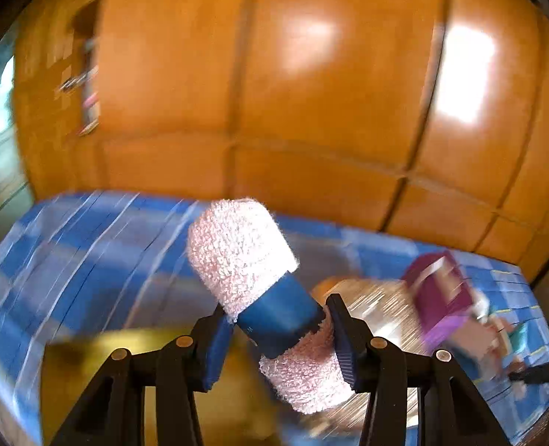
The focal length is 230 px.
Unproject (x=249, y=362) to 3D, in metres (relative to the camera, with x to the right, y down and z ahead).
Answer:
(-0.027, 0.144, 0.203)

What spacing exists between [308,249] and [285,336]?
0.34m

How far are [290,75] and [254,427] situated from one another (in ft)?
1.67

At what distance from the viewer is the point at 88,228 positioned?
0.39 meters

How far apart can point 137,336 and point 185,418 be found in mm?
227

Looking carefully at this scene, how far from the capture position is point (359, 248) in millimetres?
443

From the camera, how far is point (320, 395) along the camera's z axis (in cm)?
8.7

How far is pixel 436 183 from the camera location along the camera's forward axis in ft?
1.42

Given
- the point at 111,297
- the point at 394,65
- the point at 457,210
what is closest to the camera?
the point at 111,297

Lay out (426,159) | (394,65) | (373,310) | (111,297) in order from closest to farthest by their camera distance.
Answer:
(373,310), (111,297), (394,65), (426,159)

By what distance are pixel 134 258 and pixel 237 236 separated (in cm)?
34.0

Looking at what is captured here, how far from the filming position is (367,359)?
0.07 metres

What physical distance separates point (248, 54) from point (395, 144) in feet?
1.11

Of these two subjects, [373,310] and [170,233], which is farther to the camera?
[170,233]

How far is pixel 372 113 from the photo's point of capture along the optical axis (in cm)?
37.5

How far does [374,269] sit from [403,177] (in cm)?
22.1

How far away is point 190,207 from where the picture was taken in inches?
19.02

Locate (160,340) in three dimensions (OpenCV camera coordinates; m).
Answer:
(-0.131, 0.130, 0.210)

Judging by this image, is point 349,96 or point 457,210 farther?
point 457,210

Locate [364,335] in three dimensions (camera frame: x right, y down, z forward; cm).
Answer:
(3.5, 4.4, 7.6)

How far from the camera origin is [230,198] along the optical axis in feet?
1.70

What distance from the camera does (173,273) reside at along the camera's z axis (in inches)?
13.19

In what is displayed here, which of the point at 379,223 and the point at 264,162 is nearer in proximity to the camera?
the point at 264,162
